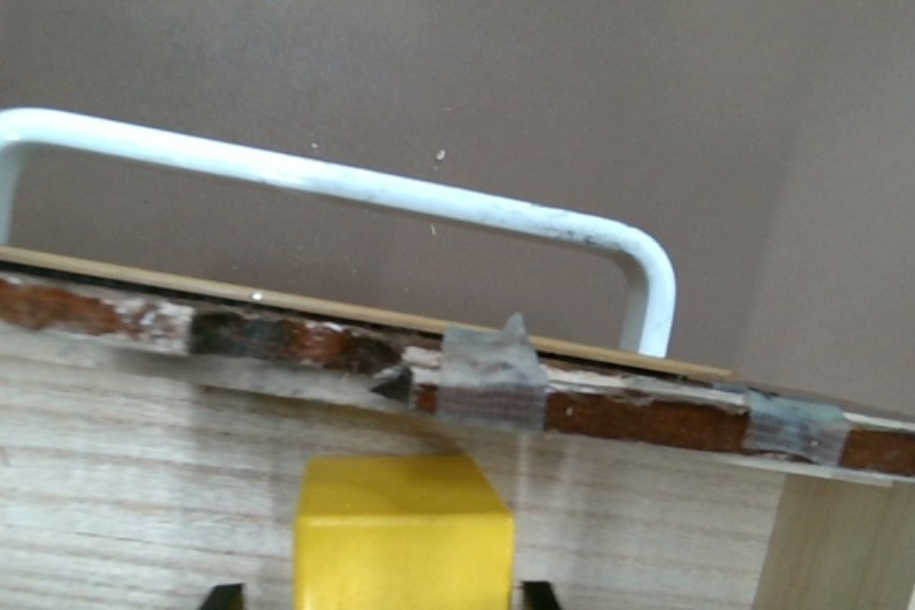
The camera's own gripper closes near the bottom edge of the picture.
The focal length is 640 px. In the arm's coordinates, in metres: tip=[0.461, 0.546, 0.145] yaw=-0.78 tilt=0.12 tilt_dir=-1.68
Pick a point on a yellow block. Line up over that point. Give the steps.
Yellow block: pixel (403, 586)
Going straight down, the gripper lands at: (383, 607)
Error right in the image ≈ 0.004 m
Error up in the image ≈ 0.020 m
Image right, in the arm's axes = (cos(yaw), sin(yaw)) = (cos(-0.78), sin(-0.78)) = (0.711, -0.703)
Image up, in the arm's axes = (-sin(yaw), cos(yaw)) = (0.703, 0.711)
Move = error right × image right + error up × image up = 0.004 × (0.711, -0.703) + 0.020 × (0.703, 0.711) = (0.017, 0.011) m
Target = tip + move = (0.461, 0.546) + (0.017, 0.011) = (0.478, 0.557) m
Distance to move = √(0.017² + 0.011²) = 0.02025 m
Lined up to begin with (within 0.02 m)? 0.02025 ≥ 0.02, so no
